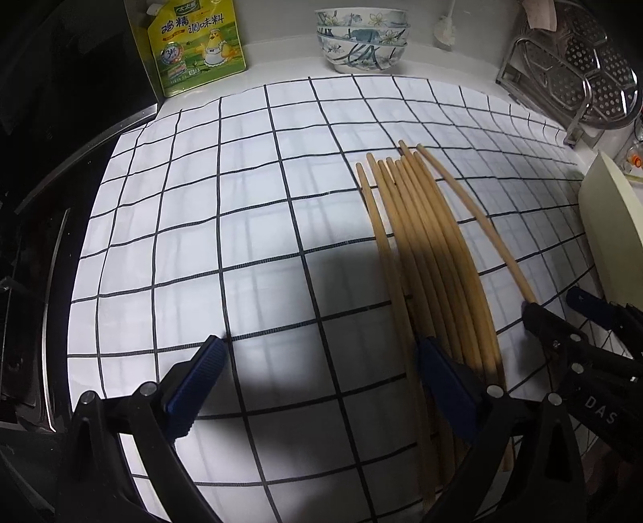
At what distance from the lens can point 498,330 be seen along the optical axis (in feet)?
0.391

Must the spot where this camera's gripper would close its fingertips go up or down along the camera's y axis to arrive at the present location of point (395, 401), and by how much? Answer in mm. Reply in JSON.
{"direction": "down", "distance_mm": 30}

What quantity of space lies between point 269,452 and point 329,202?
146mm

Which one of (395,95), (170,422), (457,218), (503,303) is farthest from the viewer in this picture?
(395,95)

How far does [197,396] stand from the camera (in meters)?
0.078

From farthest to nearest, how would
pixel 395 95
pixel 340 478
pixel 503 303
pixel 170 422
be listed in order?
1. pixel 395 95
2. pixel 503 303
3. pixel 340 478
4. pixel 170 422

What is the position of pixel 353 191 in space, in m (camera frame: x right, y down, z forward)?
(0.022, -0.052, 0.156)

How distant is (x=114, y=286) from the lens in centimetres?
12.1

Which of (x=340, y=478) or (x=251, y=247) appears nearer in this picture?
(x=340, y=478)

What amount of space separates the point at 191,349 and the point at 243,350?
0.098 ft

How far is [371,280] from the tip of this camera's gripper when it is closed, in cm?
4.0

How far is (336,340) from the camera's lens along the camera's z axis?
0.387 feet

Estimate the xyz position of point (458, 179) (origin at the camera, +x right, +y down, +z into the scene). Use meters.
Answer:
(0.111, -0.073, 0.167)

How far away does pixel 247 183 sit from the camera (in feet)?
0.518

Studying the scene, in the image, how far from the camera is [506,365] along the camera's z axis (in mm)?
110

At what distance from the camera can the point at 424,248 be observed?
138 mm

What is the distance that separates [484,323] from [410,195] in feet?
0.313

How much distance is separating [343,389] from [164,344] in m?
0.099

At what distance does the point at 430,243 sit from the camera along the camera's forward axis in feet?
0.458

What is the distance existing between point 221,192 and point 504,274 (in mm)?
203

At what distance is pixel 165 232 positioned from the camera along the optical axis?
141mm

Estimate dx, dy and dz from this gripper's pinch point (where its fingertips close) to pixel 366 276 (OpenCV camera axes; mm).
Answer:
(25, -31, 2)

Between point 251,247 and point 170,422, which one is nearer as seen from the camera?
point 170,422

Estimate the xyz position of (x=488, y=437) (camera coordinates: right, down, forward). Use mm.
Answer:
(45, 45, 42)

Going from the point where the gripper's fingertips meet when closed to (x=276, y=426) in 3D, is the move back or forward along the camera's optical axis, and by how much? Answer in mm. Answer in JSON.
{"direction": "back", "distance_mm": 31}

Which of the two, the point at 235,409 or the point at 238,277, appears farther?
the point at 238,277

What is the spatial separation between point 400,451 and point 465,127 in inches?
11.71
